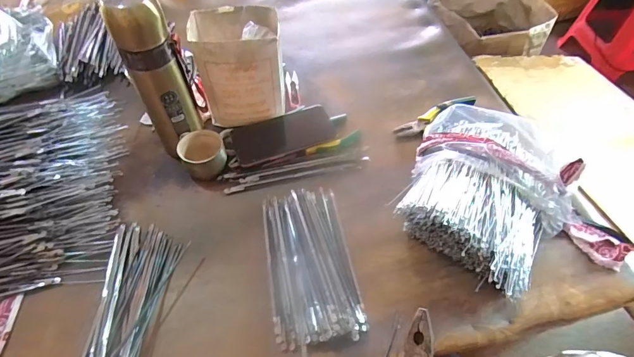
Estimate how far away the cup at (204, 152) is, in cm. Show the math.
Endpoints: (201, 129), (201, 180)
Actual span ≈ 7.4 cm
Apparent span = 180 - 129 = 51 px
Focal length ≈ 380 px
Depth = focal length · actual span / apparent span = 380 · 7.4 / 51 = 55.1 cm
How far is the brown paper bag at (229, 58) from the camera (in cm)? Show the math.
Endpoints: (235, 6), (235, 127)
Actual span ≈ 18.5 cm
Apparent span = 127 - 6 = 121 px
Depth = focal length · actual span / apparent span = 380 · 18.5 / 121 = 58.1 cm
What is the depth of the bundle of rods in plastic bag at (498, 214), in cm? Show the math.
Endpoints: (426, 126), (577, 222)
Actual span ≈ 22.8 cm
Apparent span = √((577 - 426)² + (222 - 126)²) = 179 px
Depth = focal length · actual span / apparent span = 380 · 22.8 / 179 = 48.4 cm
